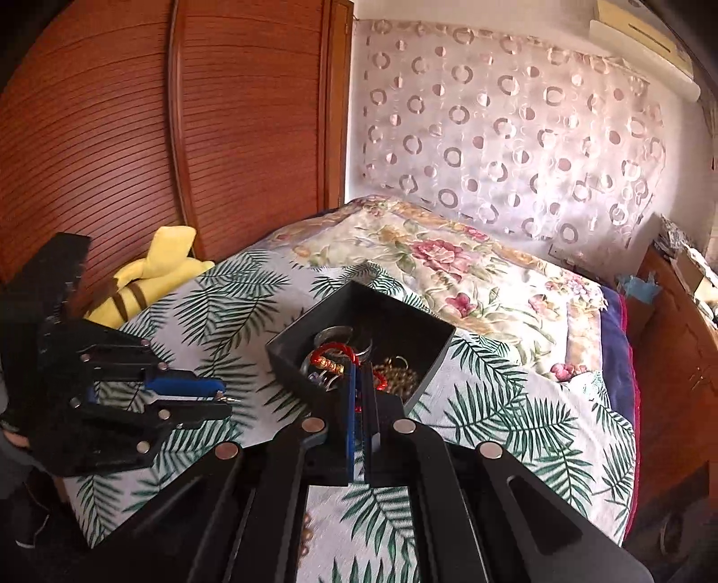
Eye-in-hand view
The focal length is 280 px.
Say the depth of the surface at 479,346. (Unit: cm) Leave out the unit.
30.7
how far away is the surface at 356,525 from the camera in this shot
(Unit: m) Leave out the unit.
0.160
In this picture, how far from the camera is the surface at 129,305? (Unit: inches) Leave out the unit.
18.6
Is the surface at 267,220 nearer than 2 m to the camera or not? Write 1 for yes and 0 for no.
1
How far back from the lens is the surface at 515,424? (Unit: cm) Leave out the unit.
22.4
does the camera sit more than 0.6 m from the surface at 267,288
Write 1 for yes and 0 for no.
0
